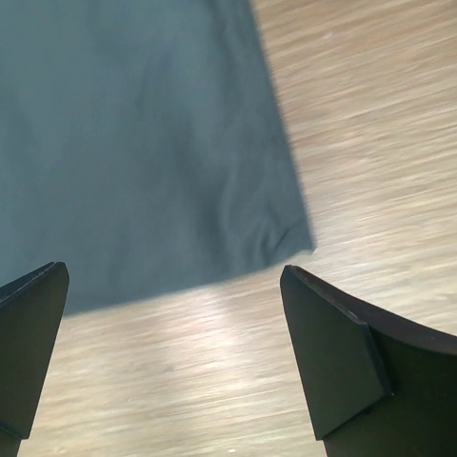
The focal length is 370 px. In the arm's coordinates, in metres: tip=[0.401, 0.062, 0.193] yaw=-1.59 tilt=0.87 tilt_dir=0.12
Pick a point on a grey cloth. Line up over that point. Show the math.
Grey cloth: pixel (102, 137)
Where the gripper would land: (206, 246)
Error right in the image: about -0.093 m
Error up in the image: about 0.095 m
Image right, in the arm's axes = (cos(yaw), sin(yaw)) = (cos(-1.59), sin(-1.59)) = (-0.019, -1.000)
Image up, in the arm's axes = (-sin(yaw), cos(yaw)) = (1.000, -0.019)
Move = error right * image right + error up * image up = -0.093 * (-0.019, -1.000) + 0.095 * (1.000, -0.019) = (0.097, 0.091) m
Goal = tip + move = (0.401, 0.062) + (0.097, 0.091) = (0.498, 0.153) m
Distance to move = sqrt(0.097^2 + 0.091^2) = 0.133 m
Lined up already (within 0.02 m)? 0.133 >= 0.02, so no
